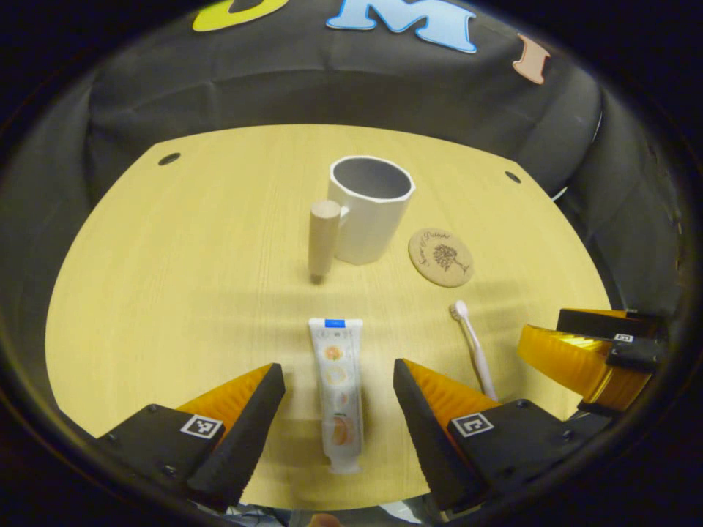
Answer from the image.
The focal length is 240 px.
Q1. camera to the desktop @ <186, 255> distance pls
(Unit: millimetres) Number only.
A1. 210

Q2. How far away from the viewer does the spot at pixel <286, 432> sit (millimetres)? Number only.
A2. 133

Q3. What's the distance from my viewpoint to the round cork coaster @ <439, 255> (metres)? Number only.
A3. 0.256

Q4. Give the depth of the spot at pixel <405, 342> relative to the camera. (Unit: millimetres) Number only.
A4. 196

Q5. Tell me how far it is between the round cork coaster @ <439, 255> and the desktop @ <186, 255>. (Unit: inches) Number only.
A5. 11.4

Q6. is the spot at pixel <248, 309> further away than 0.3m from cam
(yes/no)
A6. No

